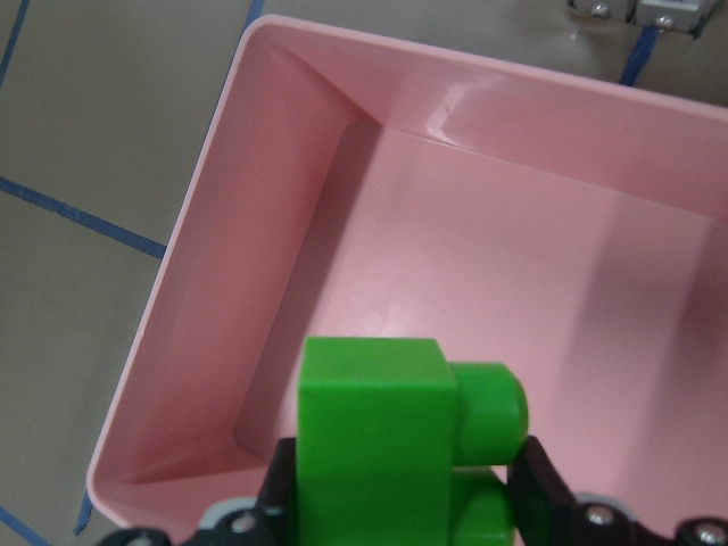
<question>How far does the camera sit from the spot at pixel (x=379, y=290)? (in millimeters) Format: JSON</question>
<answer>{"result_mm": 315}</answer>
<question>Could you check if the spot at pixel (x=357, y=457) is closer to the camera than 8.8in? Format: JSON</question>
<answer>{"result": true}</answer>
